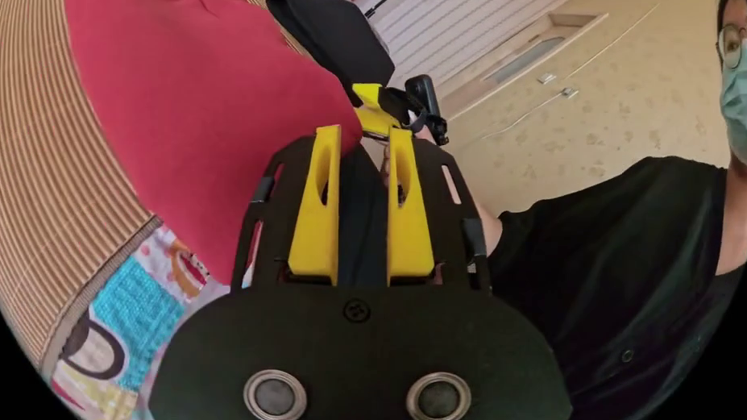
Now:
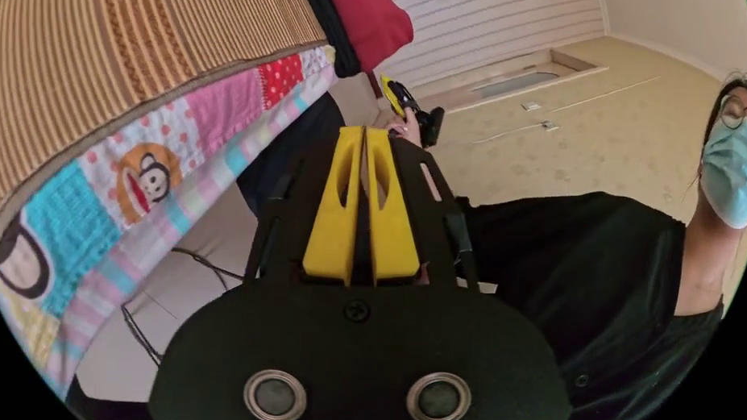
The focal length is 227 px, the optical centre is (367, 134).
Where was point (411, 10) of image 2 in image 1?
[404, 19]
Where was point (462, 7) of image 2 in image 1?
[452, 1]
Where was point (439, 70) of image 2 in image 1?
[449, 68]
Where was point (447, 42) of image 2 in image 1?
[448, 39]
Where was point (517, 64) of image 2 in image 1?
[522, 39]
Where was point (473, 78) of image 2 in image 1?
[483, 66]
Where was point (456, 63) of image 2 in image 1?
[463, 56]
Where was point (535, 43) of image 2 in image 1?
[532, 12]
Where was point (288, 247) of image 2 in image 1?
on the gripper
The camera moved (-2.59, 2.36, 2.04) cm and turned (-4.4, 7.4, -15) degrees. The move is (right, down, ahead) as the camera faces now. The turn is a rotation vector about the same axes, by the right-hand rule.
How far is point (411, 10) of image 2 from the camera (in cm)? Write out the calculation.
Match in image 1: (404, 19)
Lens distortion: too large to triangulate
Depth by eye ≈ 258.1 cm
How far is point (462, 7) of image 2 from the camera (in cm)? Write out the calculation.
Match in image 1: (452, 1)
Lens distortion: too large to triangulate
Depth by eye ≈ 249.3 cm
